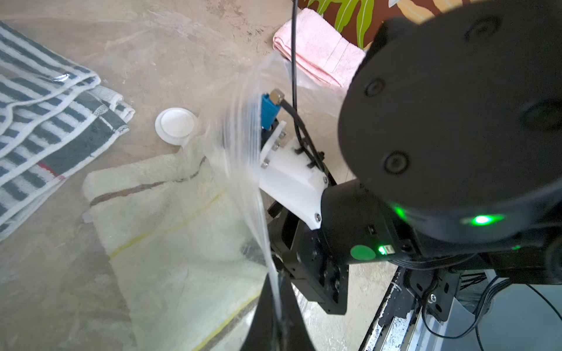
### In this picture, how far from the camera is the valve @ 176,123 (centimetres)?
roughly 28.5 centimetres

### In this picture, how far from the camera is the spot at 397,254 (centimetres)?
roughly 11.8 centimetres

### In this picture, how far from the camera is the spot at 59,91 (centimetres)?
roughly 24.1 centimetres

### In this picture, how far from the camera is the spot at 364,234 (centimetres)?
roughly 12.5 centimetres

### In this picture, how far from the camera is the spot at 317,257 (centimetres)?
roughly 13.2 centimetres

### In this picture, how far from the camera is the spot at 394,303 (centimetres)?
roughly 27.3 centimetres

